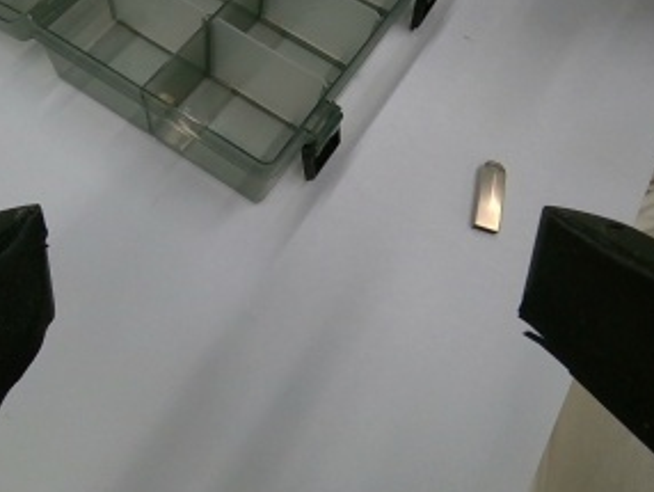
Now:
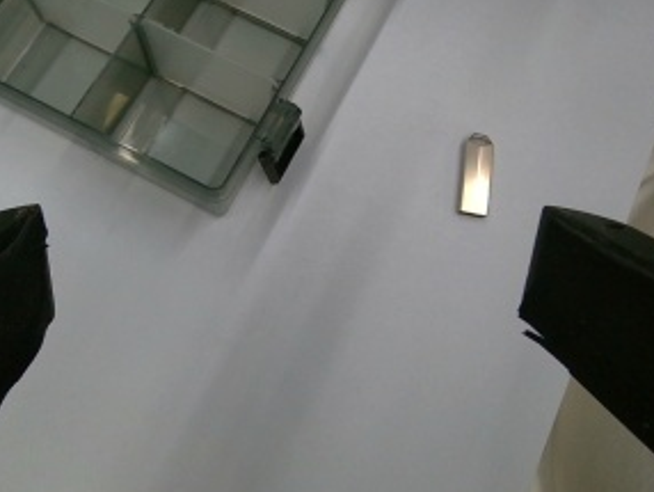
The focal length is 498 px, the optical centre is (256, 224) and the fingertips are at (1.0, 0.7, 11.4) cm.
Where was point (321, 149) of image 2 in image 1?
[352, 159]
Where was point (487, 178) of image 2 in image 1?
[499, 200]
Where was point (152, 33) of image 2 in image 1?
[219, 31]
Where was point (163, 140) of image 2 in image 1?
[217, 124]
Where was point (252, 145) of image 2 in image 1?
[299, 135]
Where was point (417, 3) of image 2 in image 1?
[443, 50]
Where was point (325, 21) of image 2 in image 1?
[365, 50]
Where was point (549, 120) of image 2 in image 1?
[556, 157]
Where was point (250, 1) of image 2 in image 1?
[301, 25]
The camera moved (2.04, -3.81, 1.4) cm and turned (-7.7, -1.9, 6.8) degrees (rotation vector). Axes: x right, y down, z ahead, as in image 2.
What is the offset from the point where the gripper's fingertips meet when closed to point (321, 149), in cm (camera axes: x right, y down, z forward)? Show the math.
In image 1: (352, 159)
Lens distortion: small
With the camera's turn undone = (352, 159) rotated by (7.7, 1.9, -6.8) degrees = (360, 76)
Disparity in y = 76 - 149 = -73 px
Pixels from centre = 76 - 224 = -148 px
Depth = (focal length * move down - pixels from centre * move ahead) / disparity = (498 * (-3.81) - (-148) * 1.4) / (-73) = (-1897.38 - (-207.2)) / (-73) = -1690.18 / (-73) = 23.2 cm
Right of the camera = (x - centre x) * depth / focal length = (321 - 256) * 23.2 / 498 = 3.0 cm
Down from the camera = (y - centre y) * depth / focal length = (149 - 224) * 23.2 / 498 = -3.5 cm
From the fingertips = (right, down, depth) - fingertips = (3.0, -3.5, 23.2) - (1.0, 0.7, 11.4) = (2.0, -4.2, 11.8) cm
Between the fingers? no
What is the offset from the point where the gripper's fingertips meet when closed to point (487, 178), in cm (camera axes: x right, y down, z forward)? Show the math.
In image 1: (499, 200)
Lens distortion: small
With the camera's turn undone = (499, 200) rotated by (7.7, 1.9, -6.8) degrees = (516, 100)
Disparity in y = 100 - 178 = -78 px
Pixels from centre = 100 - 224 = -124 px
Depth = (focal length * move down - pixels from centre * move ahead) / disparity = (498 * (-3.81) - (-124) * 1.4) / (-78) = (-1897.38 - (-173.6)) / (-78) = -1723.78 / (-78) = 22.1 cm
Right of the camera = (x - centre x) * depth / focal length = (487 - 256) * 22.1 / 498 = 10.3 cm
Down from the camera = (y - centre y) * depth / focal length = (178 - 224) * 22.1 / 498 = -2.0 cm
From the fingertips = (right, down, depth) - fingertips = (10.3, -2.0, 22.1) - (1.0, 0.7, 11.4) = (9.3, -2.7, 10.7) cm
Between the fingers? no
